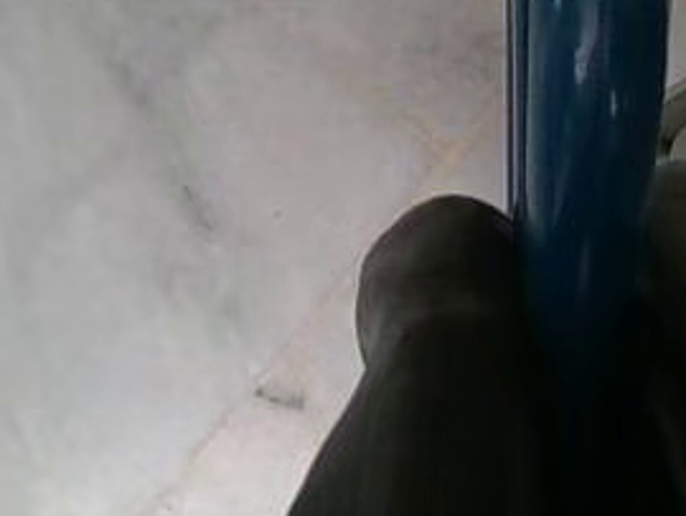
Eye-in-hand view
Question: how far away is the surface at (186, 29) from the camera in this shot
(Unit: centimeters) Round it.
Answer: 61 centimeters

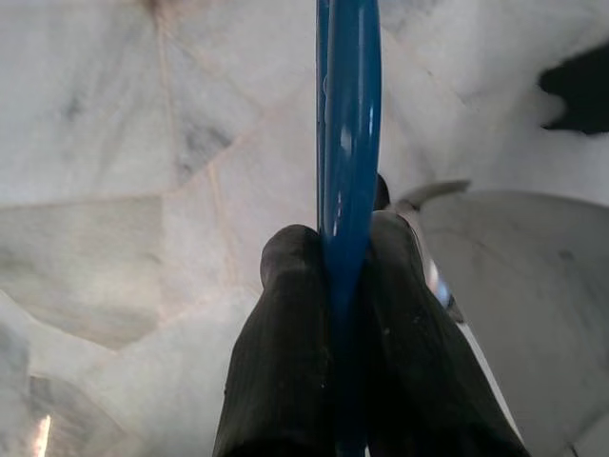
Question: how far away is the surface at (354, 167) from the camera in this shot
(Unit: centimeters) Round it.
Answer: 7 centimeters

